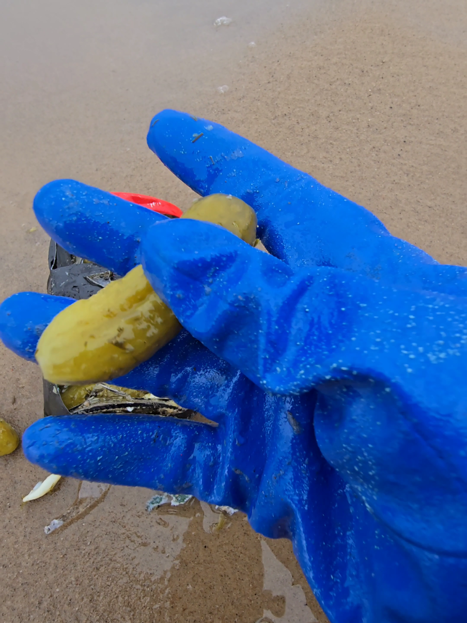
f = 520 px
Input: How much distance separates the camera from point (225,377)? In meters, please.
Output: 0.254 m
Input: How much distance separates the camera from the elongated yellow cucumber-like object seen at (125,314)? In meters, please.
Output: 0.211 m
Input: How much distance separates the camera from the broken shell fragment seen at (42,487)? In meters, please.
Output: 0.326 m
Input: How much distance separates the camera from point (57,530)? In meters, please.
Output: 0.318 m
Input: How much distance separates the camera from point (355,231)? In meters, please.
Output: 0.237 m
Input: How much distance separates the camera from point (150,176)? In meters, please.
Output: 0.449 m
